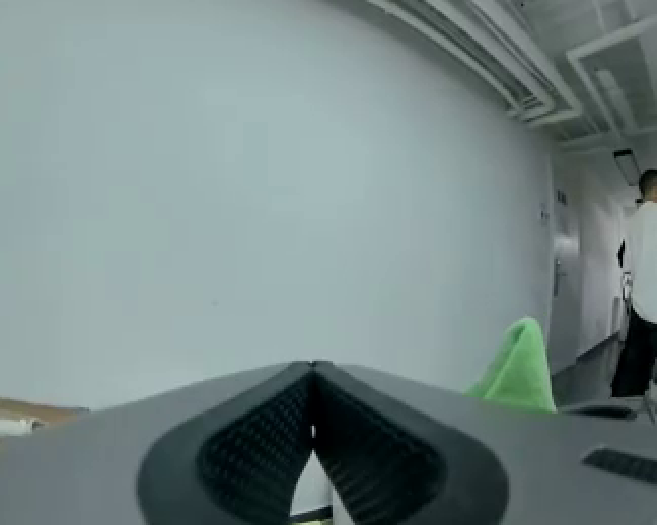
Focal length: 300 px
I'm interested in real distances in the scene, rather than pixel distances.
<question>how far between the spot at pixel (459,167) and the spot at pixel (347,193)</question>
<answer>approx. 0.91 m</answer>
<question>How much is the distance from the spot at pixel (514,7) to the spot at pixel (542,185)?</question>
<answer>approx. 1.63 m</answer>
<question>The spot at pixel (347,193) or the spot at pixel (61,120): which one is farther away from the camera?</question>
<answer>the spot at pixel (347,193)</answer>
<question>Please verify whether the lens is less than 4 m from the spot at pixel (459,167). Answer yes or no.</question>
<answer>yes</answer>
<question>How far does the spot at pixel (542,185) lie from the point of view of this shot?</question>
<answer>approx. 2.51 m</answer>
